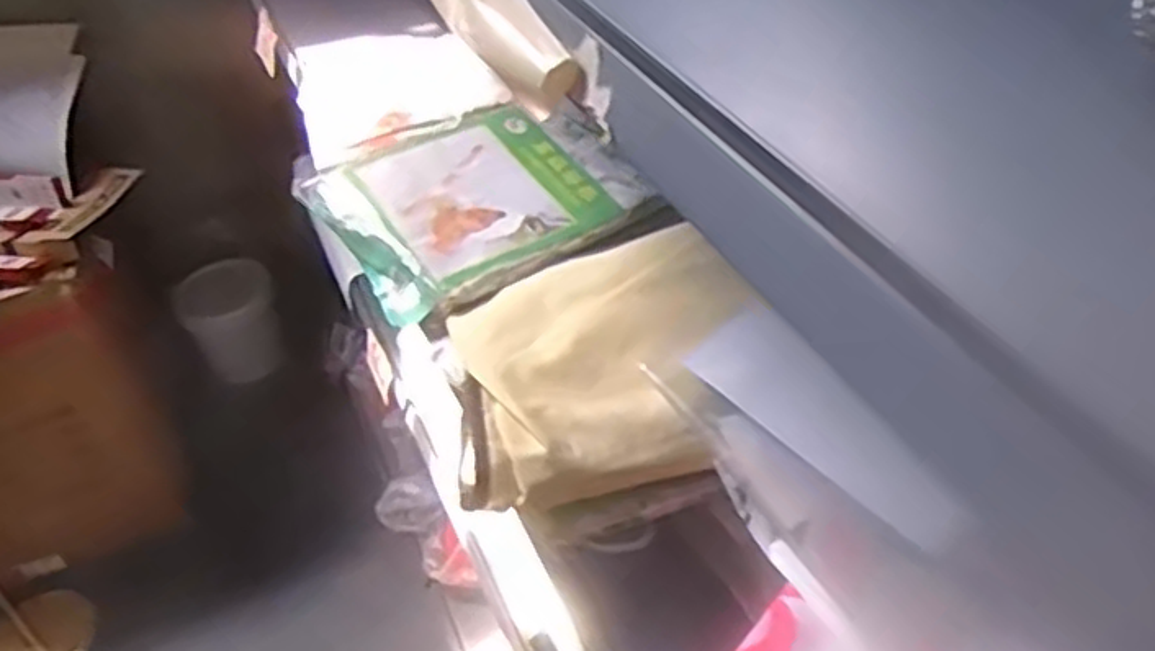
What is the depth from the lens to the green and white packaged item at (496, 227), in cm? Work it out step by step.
Edge pixels: (340, 243), (630, 165)
Real span across the line of sight ≈ 28.7 cm
Span in pixels = √((630 − 340)² + (243 − 165)²) = 300 px
Focal length ≈ 960 px
Distance = focal length × real span / span in pixels = 960 × 28.7 / 300 = 91.8 cm
